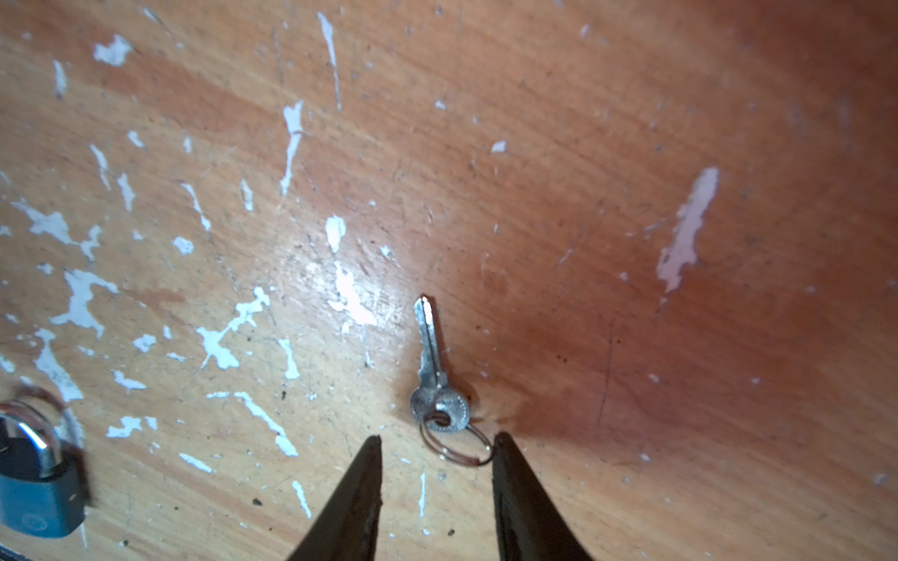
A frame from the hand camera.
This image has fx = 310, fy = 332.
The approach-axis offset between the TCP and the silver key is 11 millimeters.
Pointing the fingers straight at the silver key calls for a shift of 0 millimeters to the right and 9 millimeters up.
